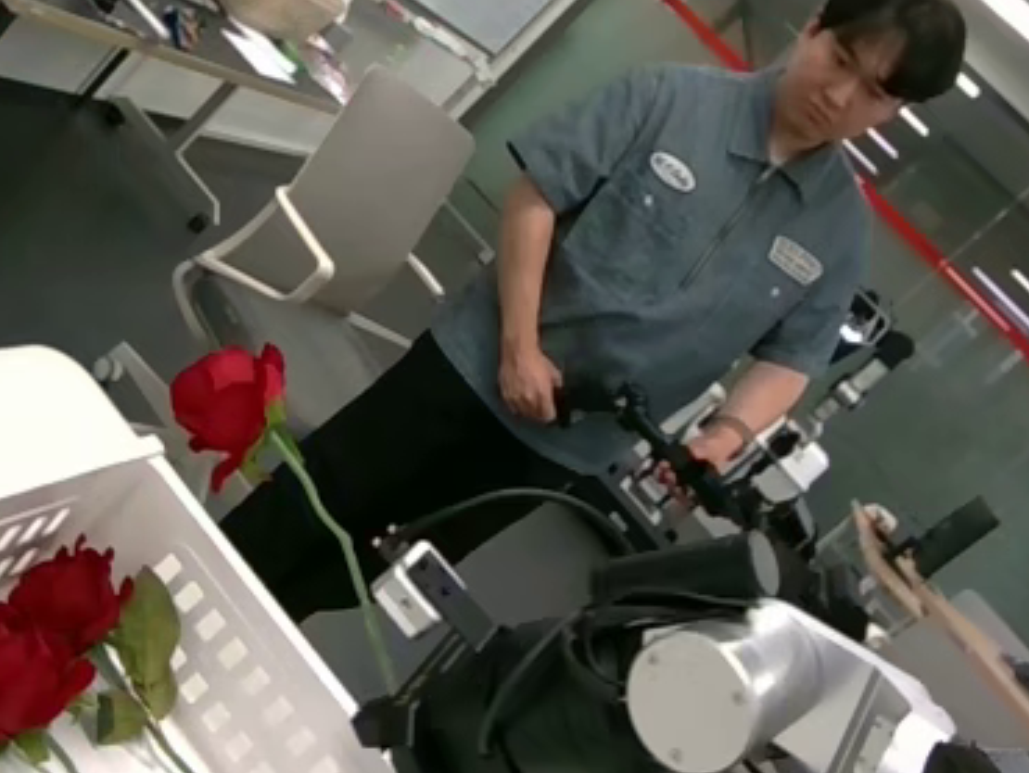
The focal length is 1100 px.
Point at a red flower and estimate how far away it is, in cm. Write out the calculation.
Location: (76, 601)
Opposite edges: (39, 565), (114, 618)
Apparent size = sqrt((114 - 39)**2 + (618 - 565)**2) = 92 px
Physical size ~ 6.0 cm
Distance = focal length * physical size / apparent size = 1100 * 6.0 / 92 = 71.7 cm
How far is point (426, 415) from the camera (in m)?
1.696
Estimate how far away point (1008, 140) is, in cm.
541.9
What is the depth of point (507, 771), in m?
0.605
